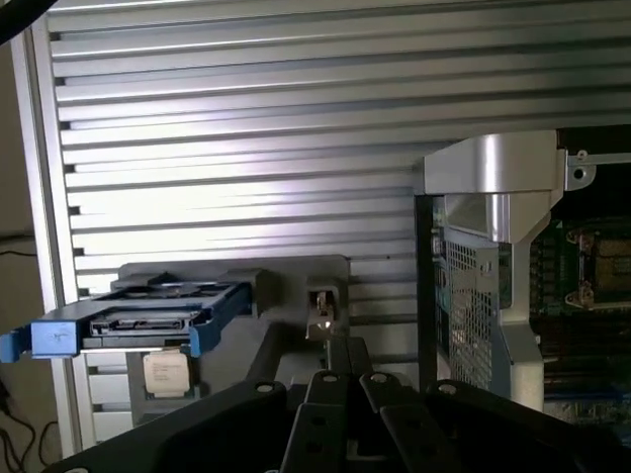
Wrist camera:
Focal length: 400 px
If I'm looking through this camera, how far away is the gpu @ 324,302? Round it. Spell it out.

Thirteen inches

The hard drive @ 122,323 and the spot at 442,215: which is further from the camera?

The spot at 442,215

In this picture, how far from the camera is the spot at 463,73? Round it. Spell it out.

Fourteen inches

